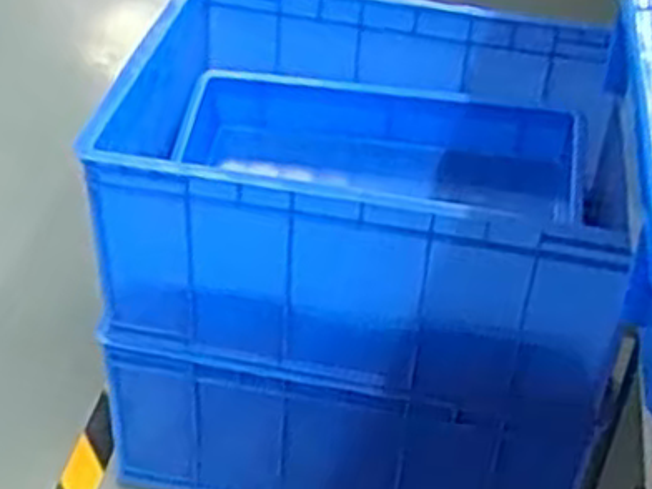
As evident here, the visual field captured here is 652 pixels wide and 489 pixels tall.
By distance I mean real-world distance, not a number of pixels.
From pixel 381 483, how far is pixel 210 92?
0.47 metres

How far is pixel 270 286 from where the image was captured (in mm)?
1060

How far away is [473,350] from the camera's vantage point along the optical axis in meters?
1.04

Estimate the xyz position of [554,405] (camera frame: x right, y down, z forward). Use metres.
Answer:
(0.215, 0.151, 1.052)

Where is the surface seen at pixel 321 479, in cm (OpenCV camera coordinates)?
(-0.4, 24.7, 118.3)

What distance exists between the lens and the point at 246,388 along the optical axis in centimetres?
113.6

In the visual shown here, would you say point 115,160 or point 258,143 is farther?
point 258,143

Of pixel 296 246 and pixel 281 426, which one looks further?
pixel 281 426

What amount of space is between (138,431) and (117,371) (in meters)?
0.09

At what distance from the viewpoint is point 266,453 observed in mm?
1178

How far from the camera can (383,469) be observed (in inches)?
45.55

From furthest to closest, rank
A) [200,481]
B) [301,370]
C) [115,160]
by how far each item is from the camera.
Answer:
[200,481] > [301,370] > [115,160]

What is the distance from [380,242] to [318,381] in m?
0.19

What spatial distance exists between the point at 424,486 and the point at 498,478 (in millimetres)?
79

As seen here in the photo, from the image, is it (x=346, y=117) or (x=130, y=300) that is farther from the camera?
(x=346, y=117)

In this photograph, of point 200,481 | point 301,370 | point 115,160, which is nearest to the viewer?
point 115,160

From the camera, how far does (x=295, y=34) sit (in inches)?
50.33

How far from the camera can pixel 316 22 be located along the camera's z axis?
1.27 meters

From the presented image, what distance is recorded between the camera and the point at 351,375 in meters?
1.09

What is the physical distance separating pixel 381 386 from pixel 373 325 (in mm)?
76

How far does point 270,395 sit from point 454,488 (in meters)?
0.21

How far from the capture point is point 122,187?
1.03 m

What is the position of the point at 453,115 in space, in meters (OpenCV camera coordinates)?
(0.137, -0.139, 1.214)
